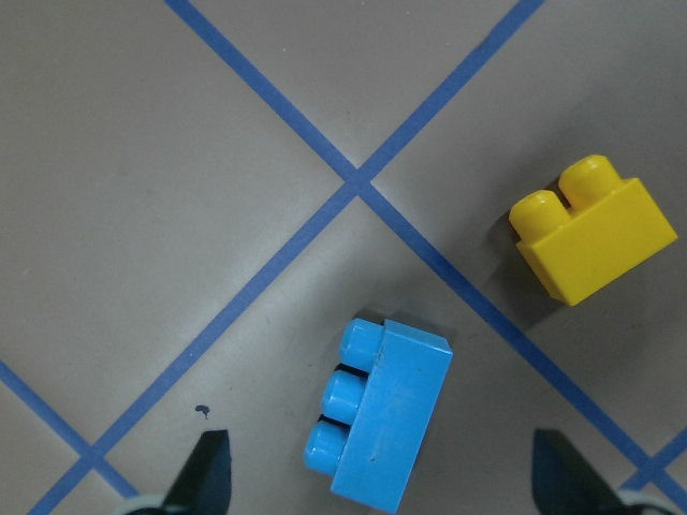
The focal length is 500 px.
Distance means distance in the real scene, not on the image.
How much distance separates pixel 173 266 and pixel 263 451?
0.124 m

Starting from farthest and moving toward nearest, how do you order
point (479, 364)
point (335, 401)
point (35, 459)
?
point (35, 459) → point (479, 364) → point (335, 401)

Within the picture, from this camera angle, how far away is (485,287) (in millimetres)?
285

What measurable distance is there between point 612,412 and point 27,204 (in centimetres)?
36.4

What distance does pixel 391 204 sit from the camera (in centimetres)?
28.3

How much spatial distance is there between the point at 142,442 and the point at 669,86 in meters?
0.366

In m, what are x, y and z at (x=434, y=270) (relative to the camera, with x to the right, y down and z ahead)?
(0.050, 0.007, 0.286)

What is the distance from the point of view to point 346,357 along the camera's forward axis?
26.8 centimetres

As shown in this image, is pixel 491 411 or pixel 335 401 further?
pixel 491 411

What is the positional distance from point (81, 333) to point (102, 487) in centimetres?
9.8

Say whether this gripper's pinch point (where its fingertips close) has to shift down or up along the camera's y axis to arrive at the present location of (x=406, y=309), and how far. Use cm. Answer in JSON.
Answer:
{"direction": "up", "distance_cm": 2.8}

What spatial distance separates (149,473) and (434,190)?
24.3 centimetres

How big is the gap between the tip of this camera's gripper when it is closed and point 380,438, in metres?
0.110

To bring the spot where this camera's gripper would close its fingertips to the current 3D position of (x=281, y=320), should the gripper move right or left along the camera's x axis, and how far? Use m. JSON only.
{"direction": "left", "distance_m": 0.051}

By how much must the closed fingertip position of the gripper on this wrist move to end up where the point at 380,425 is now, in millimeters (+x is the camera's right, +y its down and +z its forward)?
(6, 30, 103)

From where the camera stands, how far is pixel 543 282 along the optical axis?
27.1 centimetres

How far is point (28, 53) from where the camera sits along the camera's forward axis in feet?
0.936

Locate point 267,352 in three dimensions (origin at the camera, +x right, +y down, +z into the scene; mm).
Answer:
(-47, 55, 296)

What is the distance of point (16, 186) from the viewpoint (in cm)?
29.3

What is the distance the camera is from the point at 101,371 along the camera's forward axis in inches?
11.88

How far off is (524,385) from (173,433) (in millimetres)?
212

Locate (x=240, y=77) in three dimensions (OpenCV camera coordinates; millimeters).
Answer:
(-59, -103, 281)

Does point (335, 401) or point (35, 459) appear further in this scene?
point (35, 459)

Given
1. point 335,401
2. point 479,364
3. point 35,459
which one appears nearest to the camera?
point 335,401

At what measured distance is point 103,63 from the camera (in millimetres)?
284

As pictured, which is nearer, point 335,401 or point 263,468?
point 335,401

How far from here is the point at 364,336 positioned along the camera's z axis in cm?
26.6
